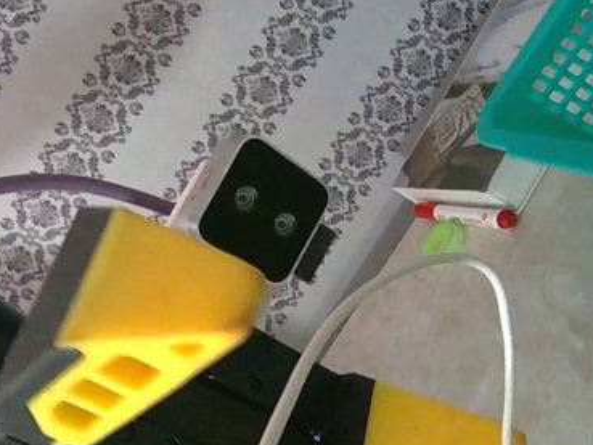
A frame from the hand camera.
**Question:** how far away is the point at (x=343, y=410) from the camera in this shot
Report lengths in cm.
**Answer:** 22

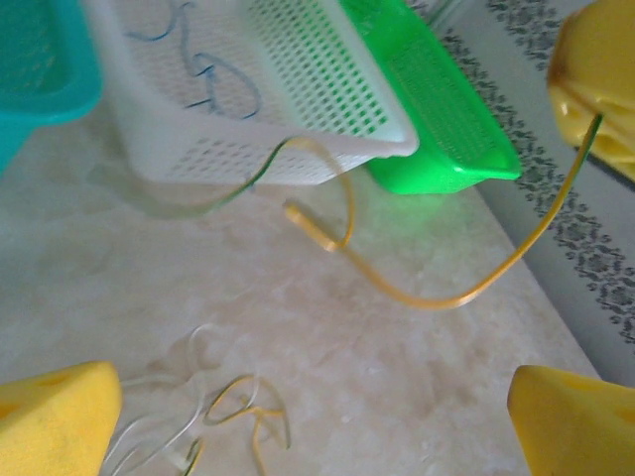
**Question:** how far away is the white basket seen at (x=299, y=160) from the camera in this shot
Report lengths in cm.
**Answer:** 31

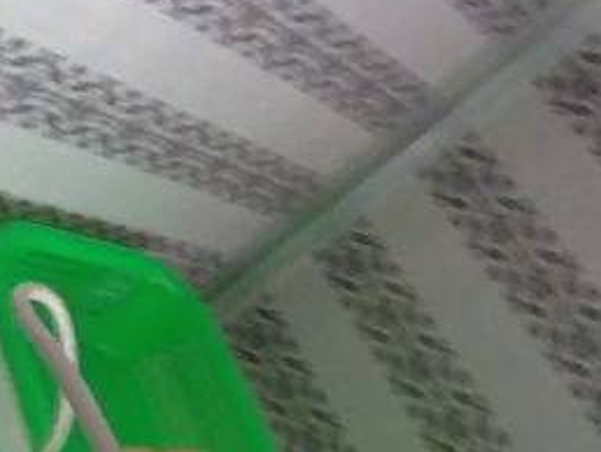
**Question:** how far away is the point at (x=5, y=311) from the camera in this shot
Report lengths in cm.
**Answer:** 62

